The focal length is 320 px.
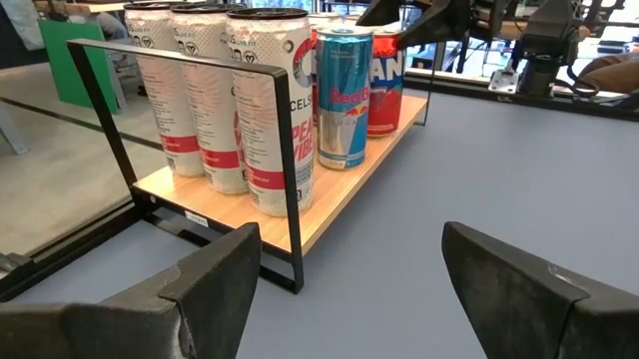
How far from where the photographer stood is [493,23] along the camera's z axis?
1.092 ft

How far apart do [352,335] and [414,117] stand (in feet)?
1.115

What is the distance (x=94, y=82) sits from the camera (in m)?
0.276

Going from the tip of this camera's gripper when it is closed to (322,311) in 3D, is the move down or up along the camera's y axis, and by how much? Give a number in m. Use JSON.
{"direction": "down", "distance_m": 0.087}

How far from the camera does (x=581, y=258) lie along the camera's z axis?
31.8 centimetres

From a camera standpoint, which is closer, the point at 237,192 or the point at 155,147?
the point at 237,192

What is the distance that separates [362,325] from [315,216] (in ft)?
0.317

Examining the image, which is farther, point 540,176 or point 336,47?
point 540,176

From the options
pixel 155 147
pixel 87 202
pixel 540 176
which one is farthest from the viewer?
pixel 155 147

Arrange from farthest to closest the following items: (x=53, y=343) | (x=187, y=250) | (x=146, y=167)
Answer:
1. (x=146, y=167)
2. (x=187, y=250)
3. (x=53, y=343)

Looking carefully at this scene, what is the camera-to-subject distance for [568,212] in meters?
0.380

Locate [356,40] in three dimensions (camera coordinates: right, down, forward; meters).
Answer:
(0.030, -0.123, 0.279)

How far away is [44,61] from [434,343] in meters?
4.913

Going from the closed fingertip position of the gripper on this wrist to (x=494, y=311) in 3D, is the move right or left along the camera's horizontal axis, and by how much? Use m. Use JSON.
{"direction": "right", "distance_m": 0.033}

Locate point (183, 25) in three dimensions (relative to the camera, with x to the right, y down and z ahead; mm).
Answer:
(-99, -112, 229)

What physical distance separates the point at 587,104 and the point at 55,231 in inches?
80.47

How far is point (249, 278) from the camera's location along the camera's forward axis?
92 mm

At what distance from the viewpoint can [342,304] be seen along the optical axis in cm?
27.1

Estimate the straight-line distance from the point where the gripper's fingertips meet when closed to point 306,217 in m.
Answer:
0.178

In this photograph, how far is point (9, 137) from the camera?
219.1 cm

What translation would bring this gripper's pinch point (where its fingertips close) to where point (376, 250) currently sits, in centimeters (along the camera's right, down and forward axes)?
(4.5, 5.0, 21.8)

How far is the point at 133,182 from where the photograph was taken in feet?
1.116

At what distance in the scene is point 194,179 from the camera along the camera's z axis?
0.333 metres

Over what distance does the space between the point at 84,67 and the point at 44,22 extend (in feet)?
10.805

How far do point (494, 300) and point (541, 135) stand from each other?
611 mm

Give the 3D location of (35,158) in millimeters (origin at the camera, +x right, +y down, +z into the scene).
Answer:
(-1918, -165, 2137)

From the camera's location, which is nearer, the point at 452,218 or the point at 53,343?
the point at 53,343
